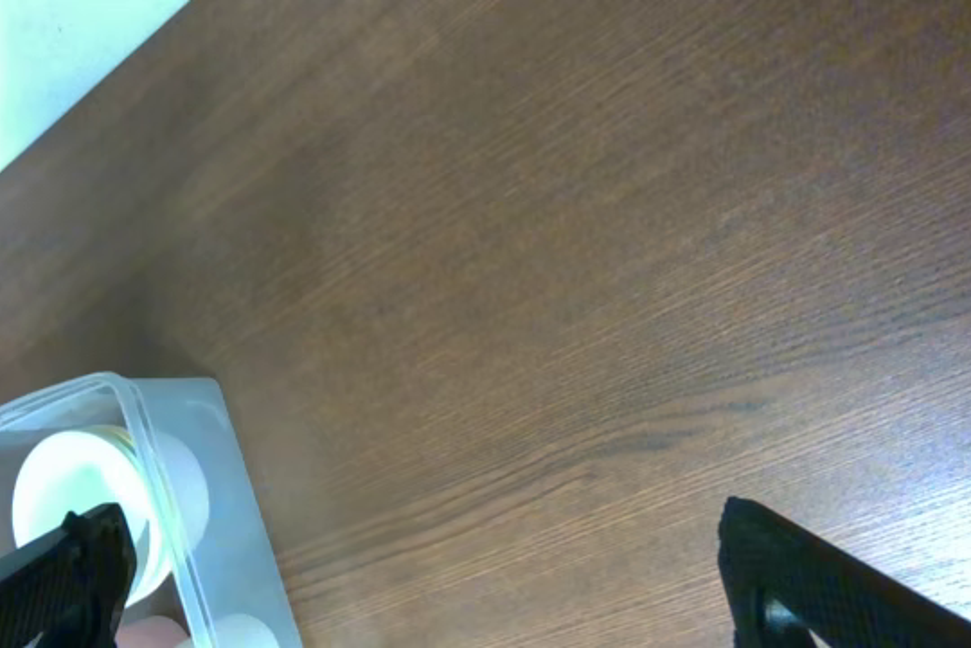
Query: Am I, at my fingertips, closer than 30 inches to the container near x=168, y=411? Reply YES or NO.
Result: YES
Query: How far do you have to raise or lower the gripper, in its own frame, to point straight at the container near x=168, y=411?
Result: 4.9 inches down
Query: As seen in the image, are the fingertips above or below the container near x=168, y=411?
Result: below
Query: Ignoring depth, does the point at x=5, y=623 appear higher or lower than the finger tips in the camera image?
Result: lower
